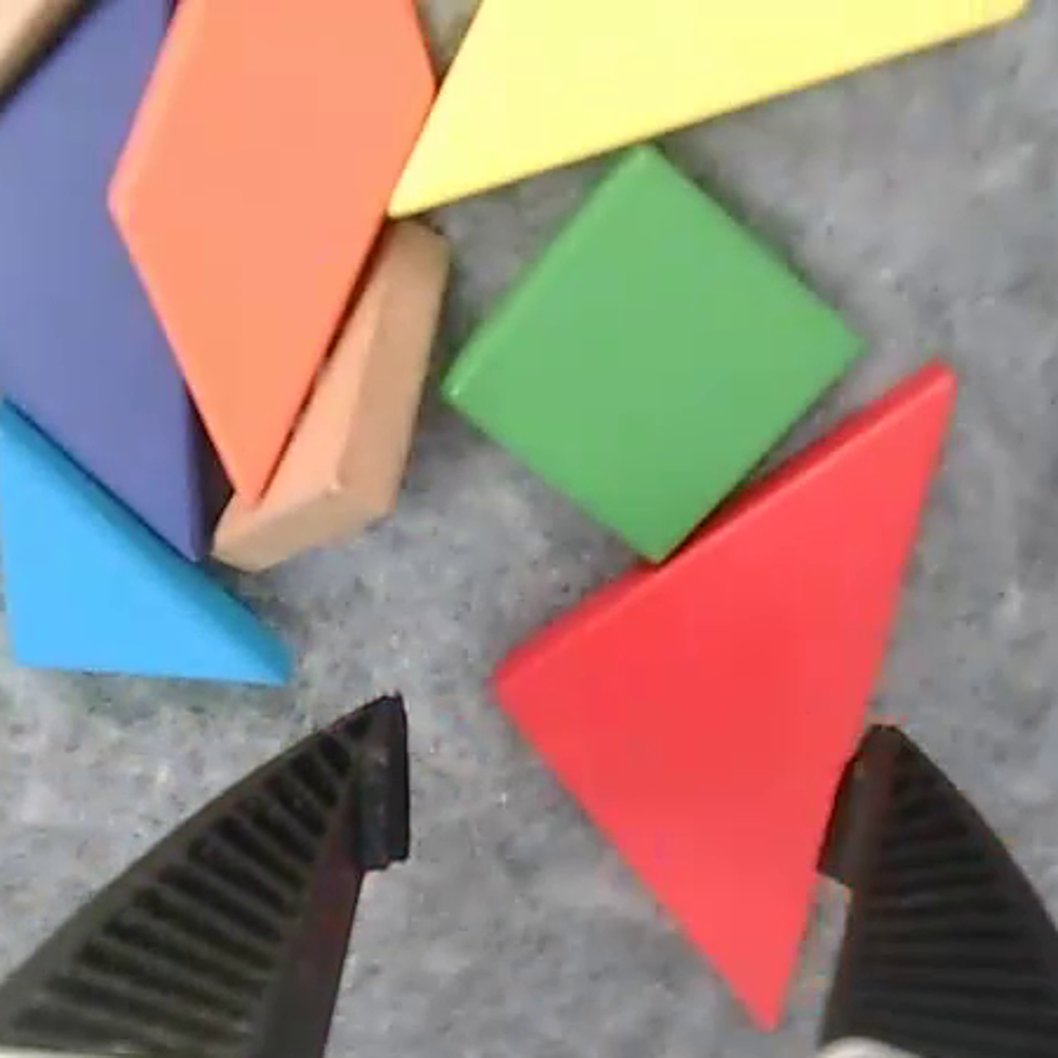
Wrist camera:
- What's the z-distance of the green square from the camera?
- Approximately 12.4cm.
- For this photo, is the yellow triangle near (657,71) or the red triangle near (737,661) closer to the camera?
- The yellow triangle.
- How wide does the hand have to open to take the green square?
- Approximately 3.7cm.
